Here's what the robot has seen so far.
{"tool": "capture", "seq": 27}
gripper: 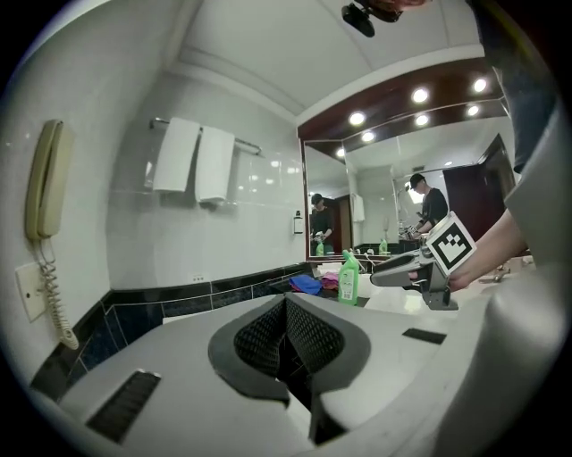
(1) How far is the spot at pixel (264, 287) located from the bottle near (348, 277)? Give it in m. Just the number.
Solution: 0.494
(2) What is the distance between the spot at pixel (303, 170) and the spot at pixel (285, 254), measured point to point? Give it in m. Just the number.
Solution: 0.713
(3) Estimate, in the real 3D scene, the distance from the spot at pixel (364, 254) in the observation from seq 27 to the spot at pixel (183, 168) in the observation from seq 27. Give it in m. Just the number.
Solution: 1.196
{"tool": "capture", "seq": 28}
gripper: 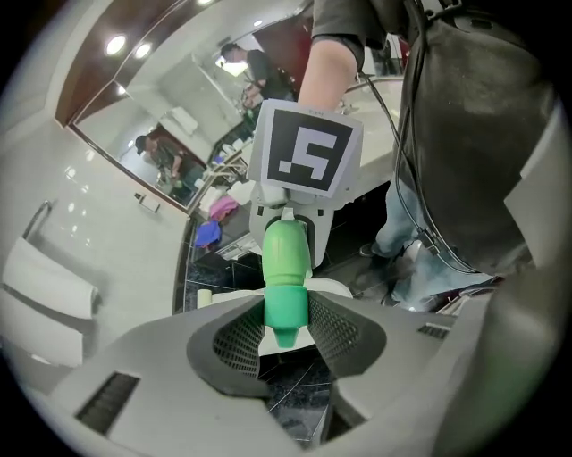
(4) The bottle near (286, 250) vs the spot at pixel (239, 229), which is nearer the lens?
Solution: bottle near (286, 250)
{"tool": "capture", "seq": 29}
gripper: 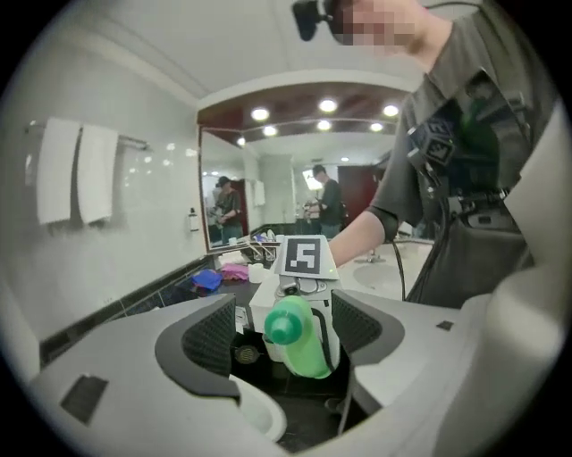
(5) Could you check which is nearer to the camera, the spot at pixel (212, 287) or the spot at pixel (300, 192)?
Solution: spot at pixel (212, 287)
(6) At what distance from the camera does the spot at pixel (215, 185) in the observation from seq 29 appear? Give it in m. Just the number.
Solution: 1.052
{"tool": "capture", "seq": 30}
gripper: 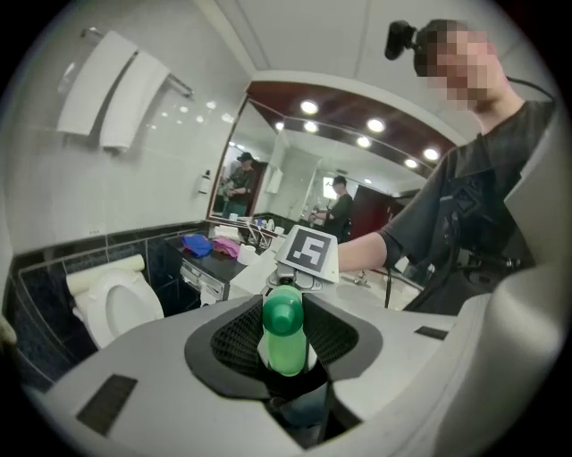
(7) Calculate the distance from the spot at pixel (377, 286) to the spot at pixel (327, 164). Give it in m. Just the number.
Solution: 2.165
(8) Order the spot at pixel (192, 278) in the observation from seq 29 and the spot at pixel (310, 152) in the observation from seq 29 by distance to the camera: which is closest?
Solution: spot at pixel (192, 278) in the observation from seq 29
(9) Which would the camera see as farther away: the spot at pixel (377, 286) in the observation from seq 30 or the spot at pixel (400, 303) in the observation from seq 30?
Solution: spot at pixel (377, 286) in the observation from seq 30
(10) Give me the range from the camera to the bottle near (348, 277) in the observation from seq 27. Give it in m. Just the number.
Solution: 0.521
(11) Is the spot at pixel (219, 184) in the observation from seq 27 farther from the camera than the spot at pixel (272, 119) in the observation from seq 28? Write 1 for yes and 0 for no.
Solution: 1
